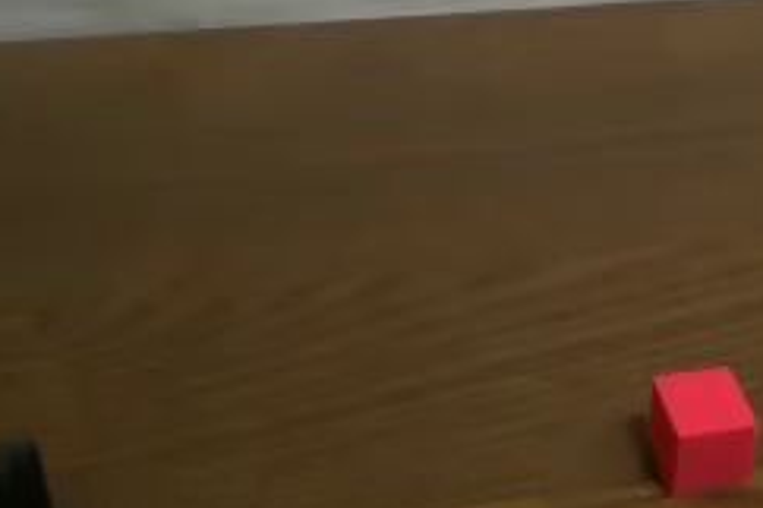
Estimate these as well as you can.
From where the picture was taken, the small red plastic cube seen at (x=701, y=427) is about 0.31 m away.
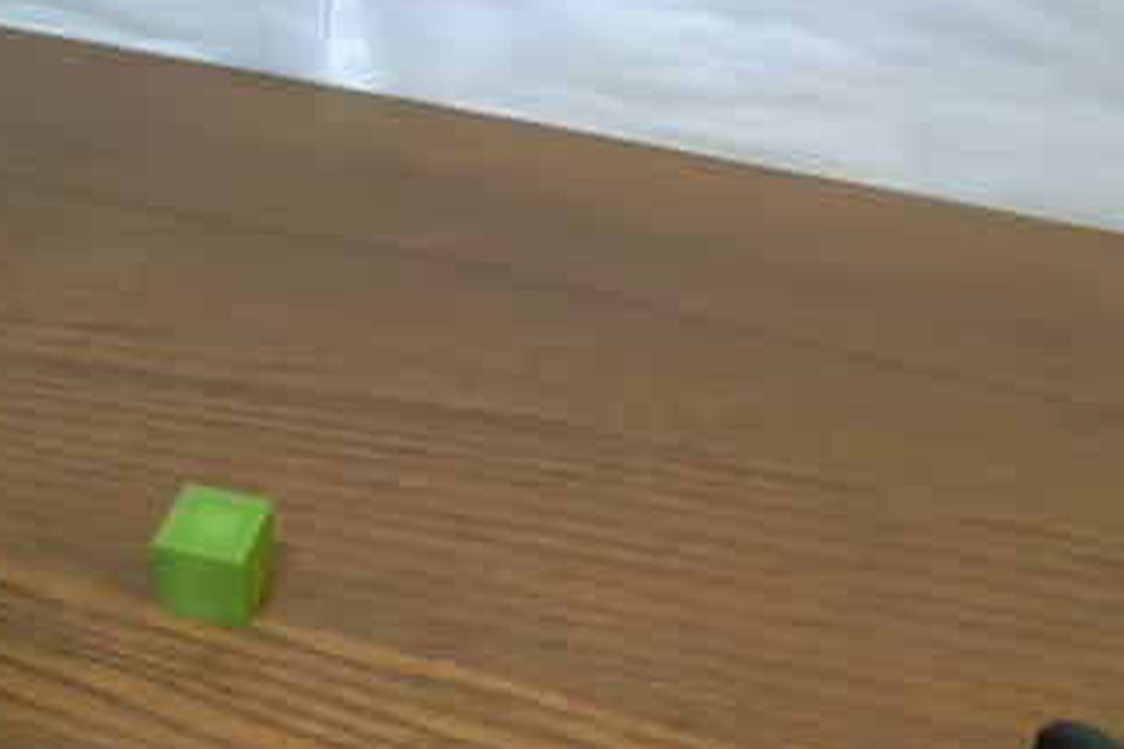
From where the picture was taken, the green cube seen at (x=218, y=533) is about 0.32 m away.
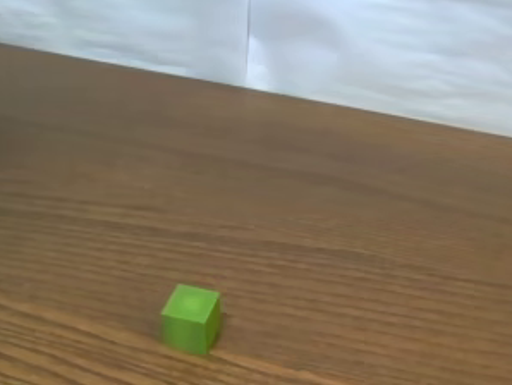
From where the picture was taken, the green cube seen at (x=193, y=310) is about 0.32 m away.
